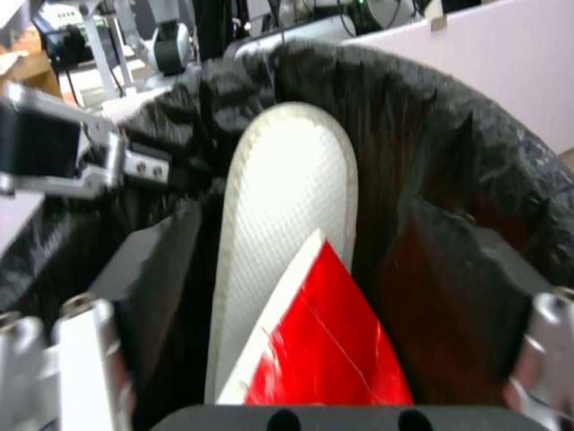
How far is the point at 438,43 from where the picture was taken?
0.664m

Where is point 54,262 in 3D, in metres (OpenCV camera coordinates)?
(-0.143, 0.021, 0.178)

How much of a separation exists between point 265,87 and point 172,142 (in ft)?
0.238

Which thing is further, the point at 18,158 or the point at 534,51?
the point at 534,51

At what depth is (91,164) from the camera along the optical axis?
185mm

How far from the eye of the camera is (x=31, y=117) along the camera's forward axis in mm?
154

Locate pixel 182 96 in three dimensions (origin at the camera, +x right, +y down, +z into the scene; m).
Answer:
(-0.074, -0.064, 0.206)

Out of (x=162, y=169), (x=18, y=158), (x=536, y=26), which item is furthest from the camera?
(x=536, y=26)

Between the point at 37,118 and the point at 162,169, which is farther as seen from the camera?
the point at 162,169

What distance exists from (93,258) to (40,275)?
0.100 ft

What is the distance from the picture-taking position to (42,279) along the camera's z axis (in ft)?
0.570

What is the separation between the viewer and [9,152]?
150mm

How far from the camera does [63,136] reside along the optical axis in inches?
6.61

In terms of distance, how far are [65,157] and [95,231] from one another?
0.143 feet

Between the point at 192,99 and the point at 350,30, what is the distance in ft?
3.621

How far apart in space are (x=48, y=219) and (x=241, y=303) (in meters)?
0.131

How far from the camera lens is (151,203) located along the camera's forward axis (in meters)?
0.216

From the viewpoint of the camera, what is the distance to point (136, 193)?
20.8 centimetres

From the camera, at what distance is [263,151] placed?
20.4cm

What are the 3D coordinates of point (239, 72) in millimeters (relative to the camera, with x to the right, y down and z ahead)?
(-34, -77, 208)

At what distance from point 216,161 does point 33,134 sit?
0.351ft

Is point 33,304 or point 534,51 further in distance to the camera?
point 534,51

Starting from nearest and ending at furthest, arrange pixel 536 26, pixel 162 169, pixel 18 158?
pixel 18 158
pixel 162 169
pixel 536 26
